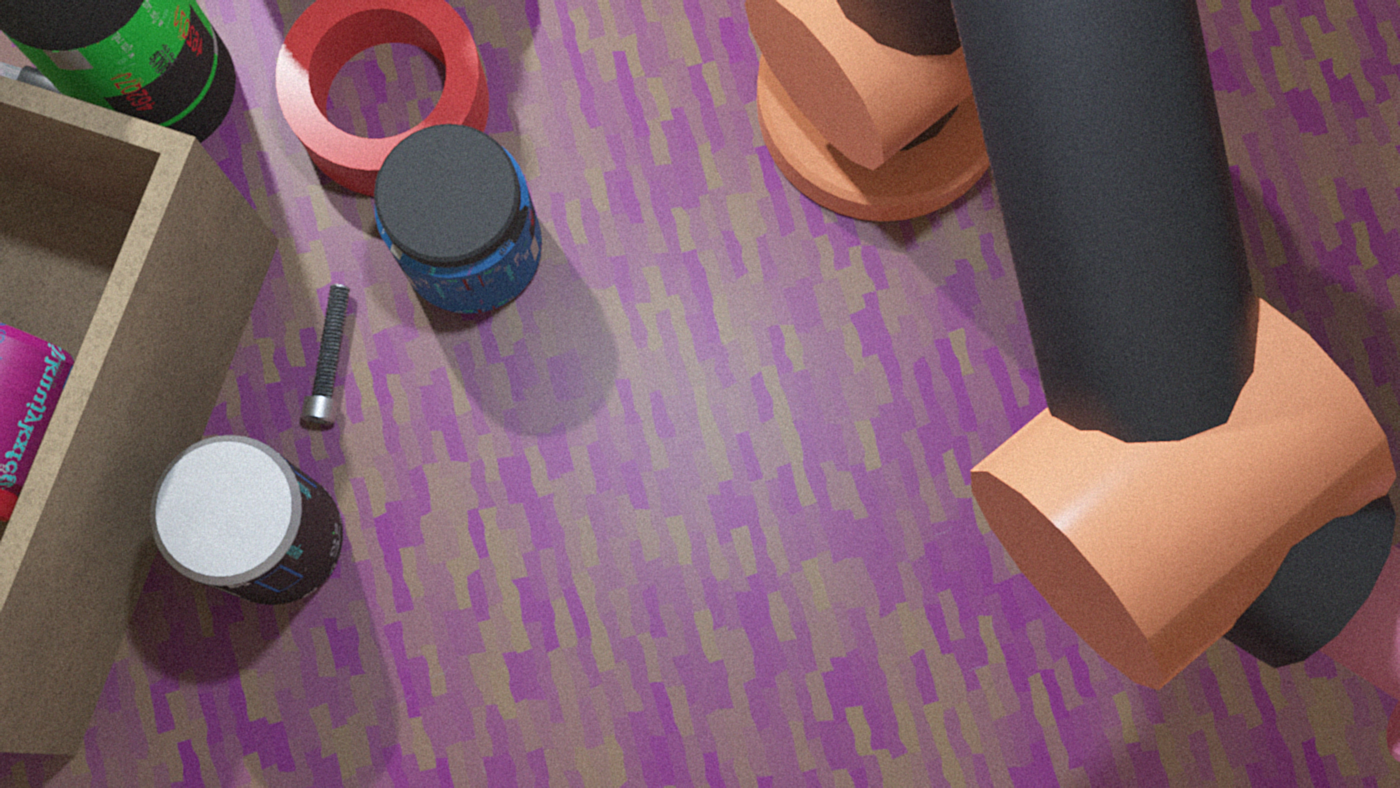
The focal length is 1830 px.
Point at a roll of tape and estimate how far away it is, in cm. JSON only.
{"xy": [353, 34], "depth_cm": 103.1}
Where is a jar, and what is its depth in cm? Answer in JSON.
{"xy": [458, 218], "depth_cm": 92.9}
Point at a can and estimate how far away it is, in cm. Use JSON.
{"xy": [246, 521], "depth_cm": 88.8}
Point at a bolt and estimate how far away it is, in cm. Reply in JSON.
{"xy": [327, 360], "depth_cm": 100.4}
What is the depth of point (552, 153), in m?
1.04
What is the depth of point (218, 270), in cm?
95.2
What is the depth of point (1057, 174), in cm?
63.8
